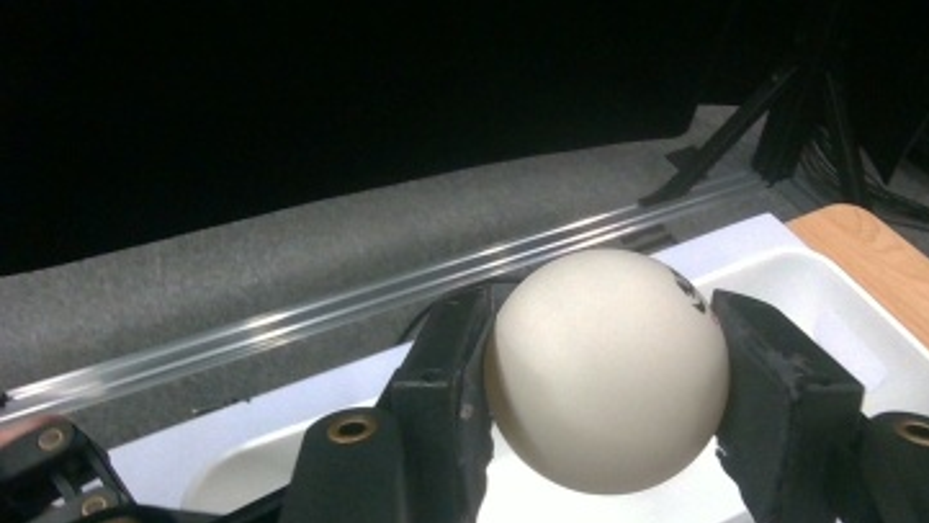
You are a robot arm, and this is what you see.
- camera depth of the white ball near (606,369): 8.2 centimeters
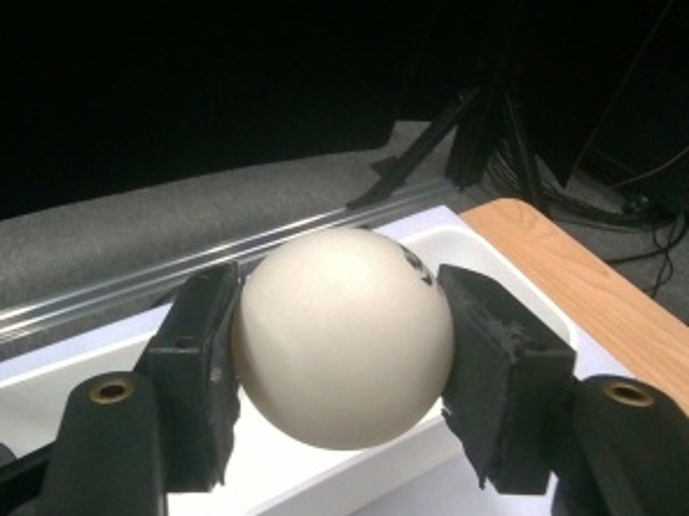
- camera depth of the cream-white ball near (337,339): 8.2 centimeters
